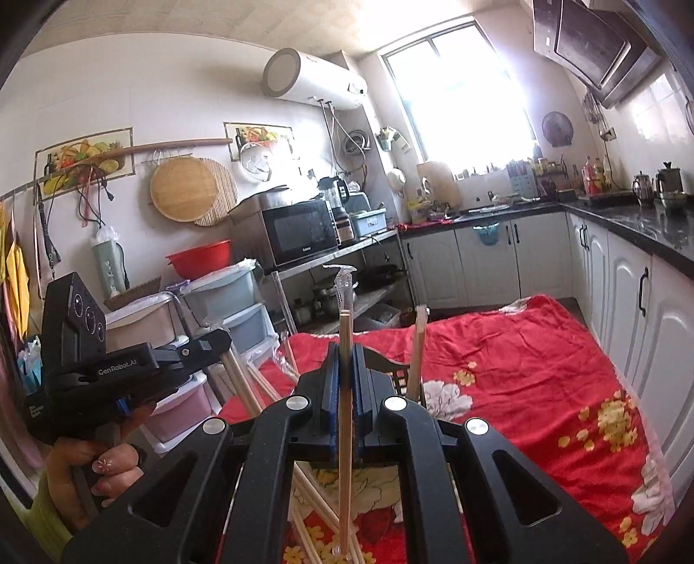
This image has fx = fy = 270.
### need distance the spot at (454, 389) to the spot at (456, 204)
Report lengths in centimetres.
Best guess: 209.3 cm.

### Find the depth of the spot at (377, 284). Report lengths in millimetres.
Looks like 1903 mm.

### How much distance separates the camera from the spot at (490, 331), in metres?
Its depth is about 0.519 m.

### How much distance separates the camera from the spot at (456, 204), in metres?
Approximately 2.125 m.

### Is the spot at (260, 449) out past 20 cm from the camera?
No

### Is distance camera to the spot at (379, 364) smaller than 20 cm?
No

